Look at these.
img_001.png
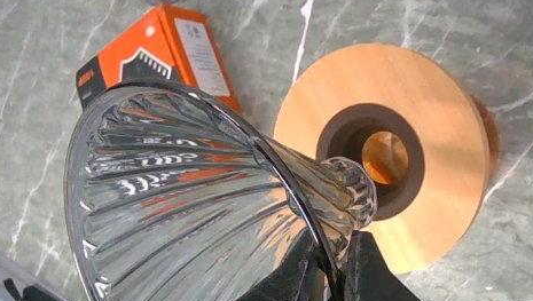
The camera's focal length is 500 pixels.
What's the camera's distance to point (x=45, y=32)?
25.1 inches

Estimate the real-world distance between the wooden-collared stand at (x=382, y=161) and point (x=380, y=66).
2.0 inches

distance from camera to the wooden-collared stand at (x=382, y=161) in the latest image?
10.2 inches

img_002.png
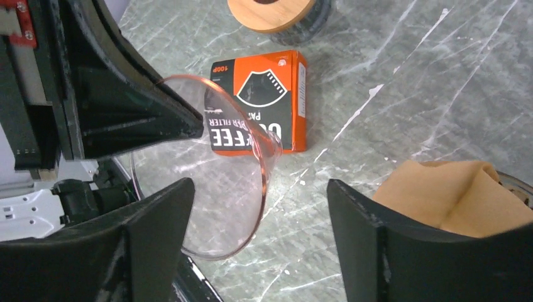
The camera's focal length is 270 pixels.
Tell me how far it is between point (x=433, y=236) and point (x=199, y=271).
19.7 inches

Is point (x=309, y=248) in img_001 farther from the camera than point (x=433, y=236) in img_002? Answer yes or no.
yes

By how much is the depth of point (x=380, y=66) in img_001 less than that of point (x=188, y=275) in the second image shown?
10.2 inches

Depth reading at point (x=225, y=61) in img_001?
19.0 inches

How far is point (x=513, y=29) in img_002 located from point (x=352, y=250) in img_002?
14.2 inches

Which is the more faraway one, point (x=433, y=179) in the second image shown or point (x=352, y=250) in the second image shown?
point (x=433, y=179) in the second image shown

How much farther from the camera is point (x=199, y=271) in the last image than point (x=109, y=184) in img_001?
12.3 inches

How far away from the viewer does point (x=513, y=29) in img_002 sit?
12.0 inches

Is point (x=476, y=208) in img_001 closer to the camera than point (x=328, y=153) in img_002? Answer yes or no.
yes

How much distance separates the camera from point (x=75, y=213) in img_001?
7.2 inches

